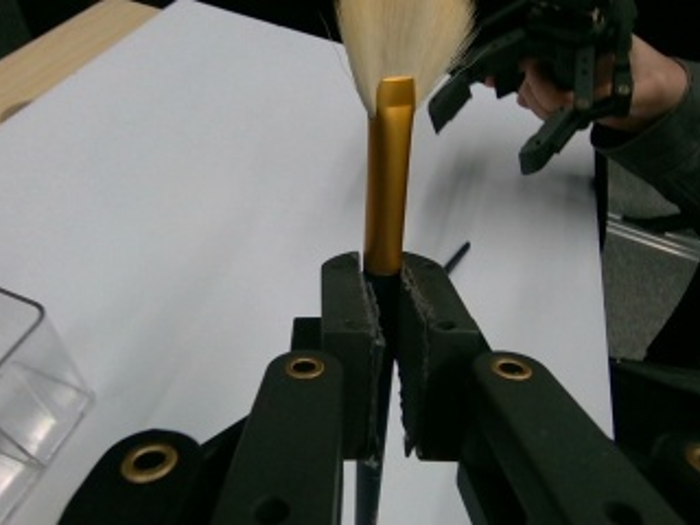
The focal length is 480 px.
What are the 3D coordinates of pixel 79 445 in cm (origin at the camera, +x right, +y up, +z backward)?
(-14.0, -9.5, -23.9)

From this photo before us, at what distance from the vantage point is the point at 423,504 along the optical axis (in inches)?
9.83

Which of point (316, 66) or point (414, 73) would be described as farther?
point (316, 66)

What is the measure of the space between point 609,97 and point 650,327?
1.163 metres

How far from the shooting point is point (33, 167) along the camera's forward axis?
35.6cm

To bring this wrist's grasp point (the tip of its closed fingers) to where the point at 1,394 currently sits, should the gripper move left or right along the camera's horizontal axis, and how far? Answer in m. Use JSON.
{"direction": "left", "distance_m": 0.143}

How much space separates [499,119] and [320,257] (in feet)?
0.926

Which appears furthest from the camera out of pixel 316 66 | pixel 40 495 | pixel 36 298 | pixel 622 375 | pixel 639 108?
pixel 316 66

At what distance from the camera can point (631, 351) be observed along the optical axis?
3.837ft

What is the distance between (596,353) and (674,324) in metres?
0.278

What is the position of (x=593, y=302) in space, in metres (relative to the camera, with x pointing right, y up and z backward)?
(0.184, -0.031, -0.362)

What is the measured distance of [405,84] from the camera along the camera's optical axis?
85 mm

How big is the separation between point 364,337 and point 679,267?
161.7cm

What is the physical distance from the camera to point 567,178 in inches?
18.02

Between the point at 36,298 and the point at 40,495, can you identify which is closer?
the point at 40,495

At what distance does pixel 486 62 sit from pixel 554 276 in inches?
6.61

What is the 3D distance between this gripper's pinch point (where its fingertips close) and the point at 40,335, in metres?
0.156

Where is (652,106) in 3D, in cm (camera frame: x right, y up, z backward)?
(21.3, 11.0, -33.8)

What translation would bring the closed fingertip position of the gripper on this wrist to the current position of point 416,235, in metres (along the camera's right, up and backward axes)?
(0.045, 0.028, -0.262)

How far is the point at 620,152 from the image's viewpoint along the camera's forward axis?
37.4 cm

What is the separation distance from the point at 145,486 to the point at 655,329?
4.705 feet

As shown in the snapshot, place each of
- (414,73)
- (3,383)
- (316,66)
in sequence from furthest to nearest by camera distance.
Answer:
(316,66)
(3,383)
(414,73)

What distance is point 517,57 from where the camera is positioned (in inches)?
13.13

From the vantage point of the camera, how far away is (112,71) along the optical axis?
450 mm

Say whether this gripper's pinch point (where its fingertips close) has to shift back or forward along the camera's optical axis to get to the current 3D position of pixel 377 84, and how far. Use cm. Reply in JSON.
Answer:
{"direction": "back", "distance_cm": 2.7}

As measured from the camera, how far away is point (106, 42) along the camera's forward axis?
0.516 m

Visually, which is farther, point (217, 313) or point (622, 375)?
point (622, 375)
